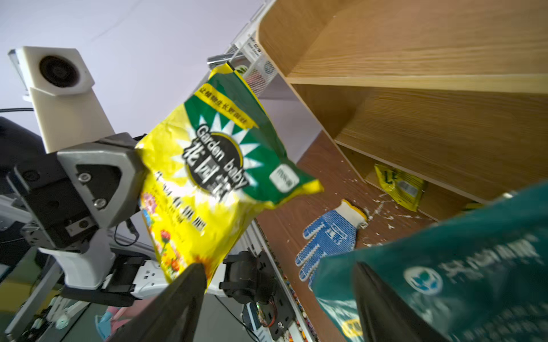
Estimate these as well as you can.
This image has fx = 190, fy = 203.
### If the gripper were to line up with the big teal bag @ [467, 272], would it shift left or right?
Hmm, right.

